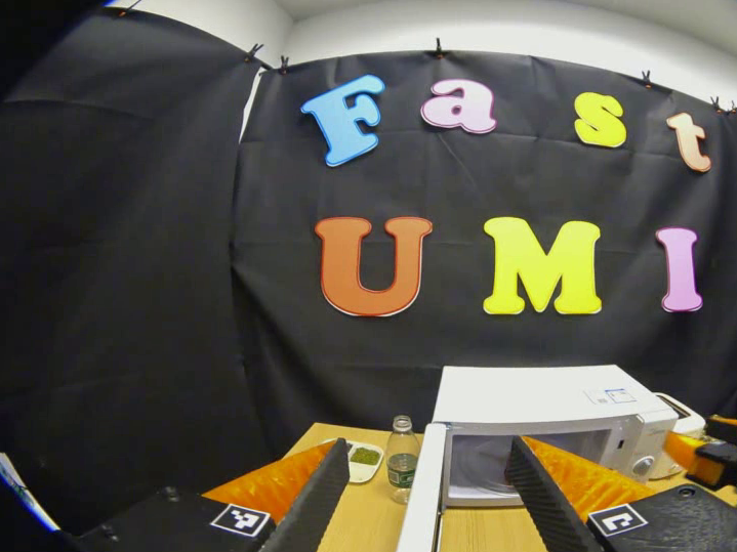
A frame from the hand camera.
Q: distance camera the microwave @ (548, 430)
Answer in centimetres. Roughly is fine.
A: 35 cm
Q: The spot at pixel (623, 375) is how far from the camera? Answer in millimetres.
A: 460 mm
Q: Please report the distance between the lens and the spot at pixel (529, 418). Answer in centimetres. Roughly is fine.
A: 37 cm
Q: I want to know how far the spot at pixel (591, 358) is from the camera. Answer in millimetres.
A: 698 mm
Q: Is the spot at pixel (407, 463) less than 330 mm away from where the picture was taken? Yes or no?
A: no
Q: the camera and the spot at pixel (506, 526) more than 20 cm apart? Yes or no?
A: yes
